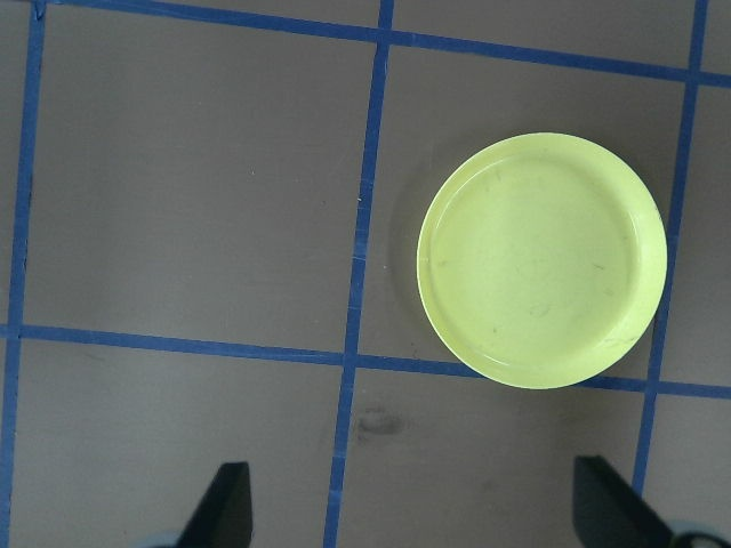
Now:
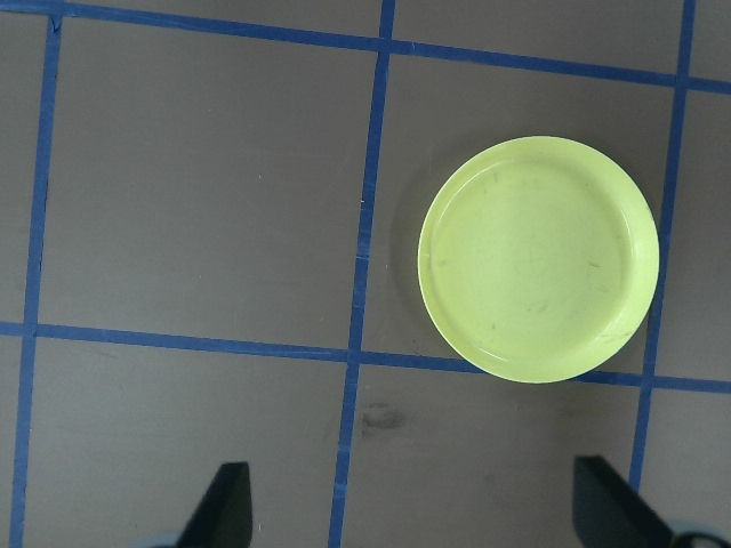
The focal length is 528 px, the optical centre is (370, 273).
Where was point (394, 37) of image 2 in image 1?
[394, 27]
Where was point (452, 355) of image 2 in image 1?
[451, 359]
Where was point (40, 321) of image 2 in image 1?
[25, 322]
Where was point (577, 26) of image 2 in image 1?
[585, 18]
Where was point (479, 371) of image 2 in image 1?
[478, 376]
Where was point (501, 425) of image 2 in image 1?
[502, 431]
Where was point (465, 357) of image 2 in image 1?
[464, 362]
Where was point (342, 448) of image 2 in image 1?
[337, 453]
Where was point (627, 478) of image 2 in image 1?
[629, 483]
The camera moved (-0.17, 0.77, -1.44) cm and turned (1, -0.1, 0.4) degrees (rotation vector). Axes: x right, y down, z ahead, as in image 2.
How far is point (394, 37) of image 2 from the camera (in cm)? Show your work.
Match in image 1: (394, 27)
Lens distortion: small
With the camera's turn undone = (394, 27) rotated by (-1, 0.1, -0.4) degrees = (393, 38)
Shift in x = 393 − 394 = -1 px, too small to triangulate
Depth ≈ 39.5 cm
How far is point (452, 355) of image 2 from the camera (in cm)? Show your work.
Match in image 1: (451, 359)
Lens distortion: small
With the camera's turn undone = (451, 359) rotated by (-1, 0.1, -0.4) degrees = (453, 368)
Shift in y = 368 − 355 = 13 px
Pixels from centre = 368 − 273 = 95 px
Depth = (focal length × move down − pixels from centre × move ahead) / shift = (528 × 0.77 − 95 × (-1.44)) / 13 = (406.56 − (-136.8)) / 13 = 543.36 / 13 = 41.8 cm
